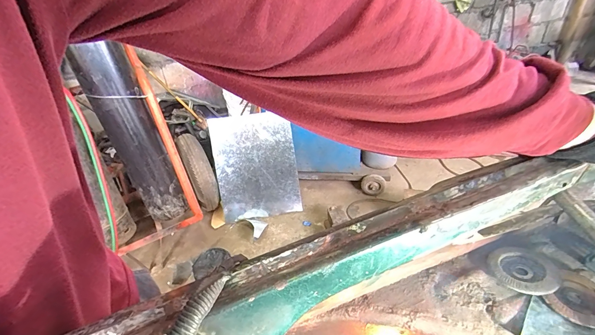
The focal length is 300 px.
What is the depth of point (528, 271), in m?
0.433
